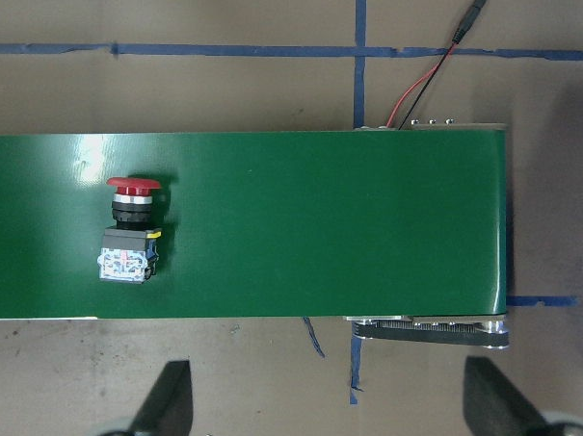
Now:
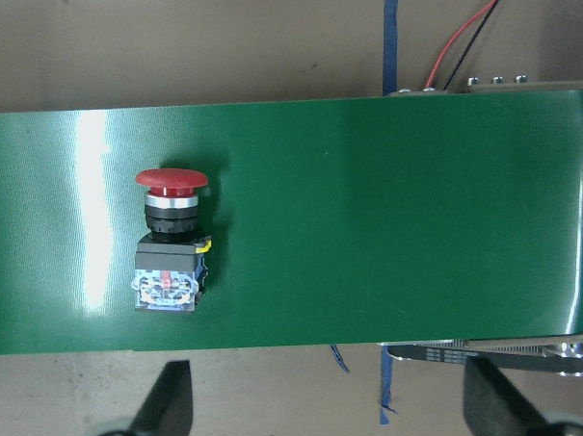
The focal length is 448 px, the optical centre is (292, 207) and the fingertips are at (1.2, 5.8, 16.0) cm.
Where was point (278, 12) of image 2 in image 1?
[275, 71]
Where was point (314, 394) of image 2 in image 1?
[295, 375]
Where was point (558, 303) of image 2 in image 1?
[481, 289]
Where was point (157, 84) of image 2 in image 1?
[178, 119]
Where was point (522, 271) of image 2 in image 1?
[451, 264]
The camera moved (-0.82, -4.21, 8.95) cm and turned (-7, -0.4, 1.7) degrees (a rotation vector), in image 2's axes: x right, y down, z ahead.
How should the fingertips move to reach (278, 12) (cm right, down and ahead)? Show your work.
In image 1: (275, 71)
Lens distortion: small
With the camera's turn undone = (275, 71) rotated by (7, 0.4, -1.7) degrees = (272, 9)
Parallax in x = 272 - 278 = -6 px, too small to triangulate
Depth: about 32.3 cm
Right of the camera = (x - centre x) * depth / focal length = (278 - 292) * 32.3 / 448 = -1.0 cm
Down from the camera = (y - centre y) * depth / focal length = (12 - 207) * 32.3 / 448 = -14.1 cm
Offset = (right, down, depth) - fingertips = (-1.0, -14.1, 32.3) - (1.2, 5.8, 16.0) = (-2.2, -19.9, 16.3) cm
Between the fingers? no
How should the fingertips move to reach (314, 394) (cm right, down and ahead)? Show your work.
In image 1: (295, 375)
Lens distortion: small
With the camera's turn undone = (295, 375) rotated by (7, 0.4, -1.7) degrees = (302, 315)
Parallax in y = 315 - 394 = -79 px
Pixels from centre = 315 - 207 = 108 px
Depth = (focal length * move down - pixels from centre * move ahead) / parallax = (448 * (-4.21) - 108 * 8.95) / (-79) = (-1886.08 - 966.6) / (-79) = -2852.68 / (-79) = 36.1 cm
Right of the camera = (x - centre x) * depth / focal length = (314 - 292) * 36.1 / 448 = 1.8 cm
Down from the camera = (y - centre y) * depth / focal length = (394 - 207) * 36.1 / 448 = 15.1 cm
Offset = (right, down, depth) - fingertips = (1.8, 15.1, 36.1) - (1.2, 5.8, 16.0) = (0.6, 9.3, 20.1) cm
Between the fingers? no
